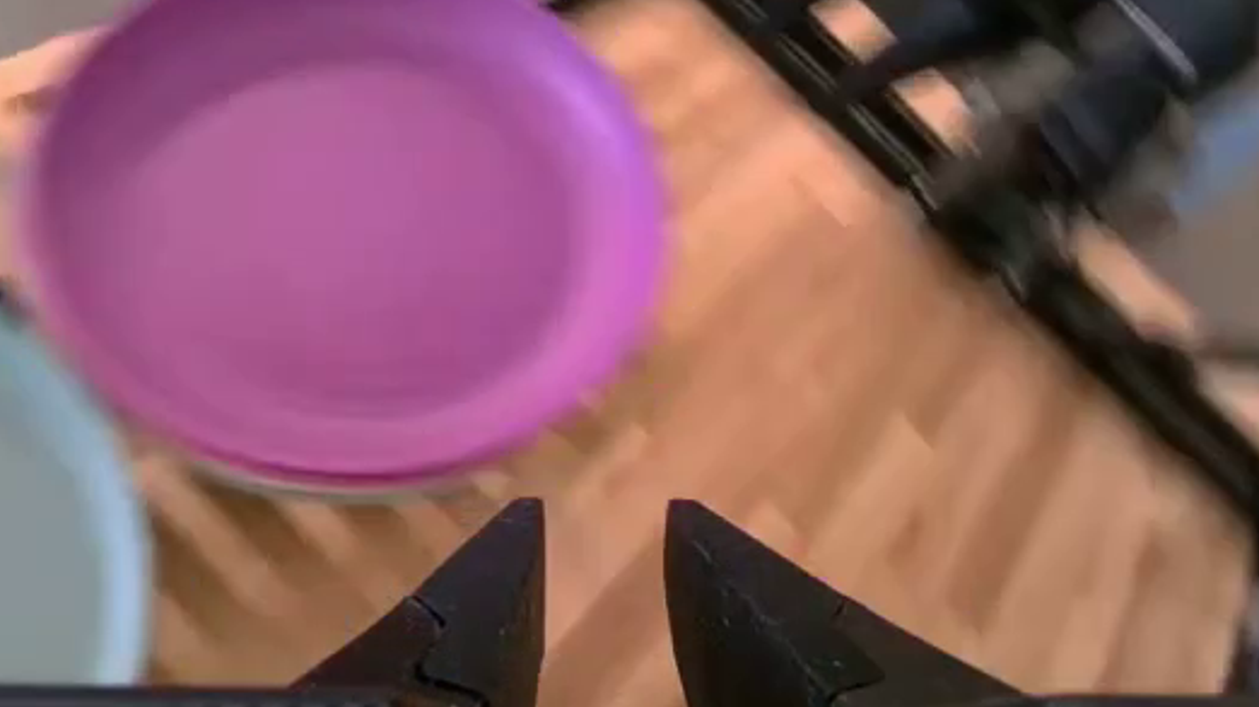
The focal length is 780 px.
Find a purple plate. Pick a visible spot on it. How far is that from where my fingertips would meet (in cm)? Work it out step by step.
Where the fingertips would meet: pixel (615, 537), depth ≈ 11.0 cm
Purple plate: pixel (341, 247), depth ≈ 25.3 cm
Ahead = object depth − fingertip depth = 25.3 − 11.0 = 14.3 cm
Right of the fingertips ≈ -7.5 cm
Down from the fingertips ≈ -6.9 cm
Total distance = √(ahead² + right² + down²) = √(14.3² + (-7.5)² + (-6.9)²) = 17.6 cm
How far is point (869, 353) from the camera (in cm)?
60.7
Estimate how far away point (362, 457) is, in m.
0.220
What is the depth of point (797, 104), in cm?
70.3
